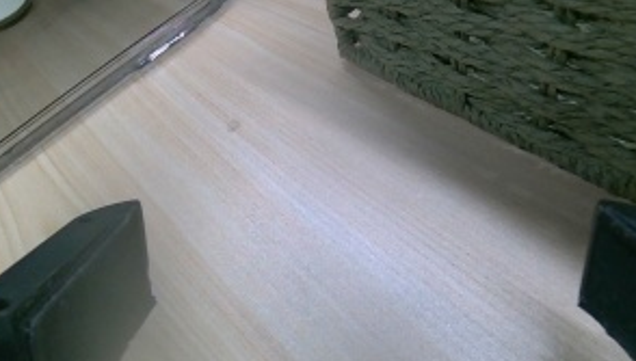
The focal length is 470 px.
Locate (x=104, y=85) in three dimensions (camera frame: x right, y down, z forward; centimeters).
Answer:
(-10.4, -4.6, 22.9)

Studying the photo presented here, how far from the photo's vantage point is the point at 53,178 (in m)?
0.201

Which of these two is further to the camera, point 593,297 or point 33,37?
point 33,37

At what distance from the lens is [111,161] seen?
19.8 cm

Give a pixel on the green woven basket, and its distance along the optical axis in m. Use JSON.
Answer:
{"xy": [565, 48], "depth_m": 0.111}

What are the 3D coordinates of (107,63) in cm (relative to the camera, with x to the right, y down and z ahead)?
(-10.7, -5.9, 23.9)

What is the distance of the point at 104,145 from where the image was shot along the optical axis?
0.204 metres

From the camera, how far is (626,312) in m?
0.079

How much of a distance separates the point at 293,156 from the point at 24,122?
0.490 feet

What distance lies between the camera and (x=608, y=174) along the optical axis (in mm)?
125

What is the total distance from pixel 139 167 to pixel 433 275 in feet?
0.409

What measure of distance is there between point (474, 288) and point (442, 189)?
34 millimetres

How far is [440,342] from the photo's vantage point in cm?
12.0

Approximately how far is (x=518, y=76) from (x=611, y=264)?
0.063 m

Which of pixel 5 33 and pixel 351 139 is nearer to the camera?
pixel 351 139

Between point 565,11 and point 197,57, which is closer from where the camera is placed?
point 565,11

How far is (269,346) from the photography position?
132 mm

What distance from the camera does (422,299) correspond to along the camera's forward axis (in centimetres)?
12.8
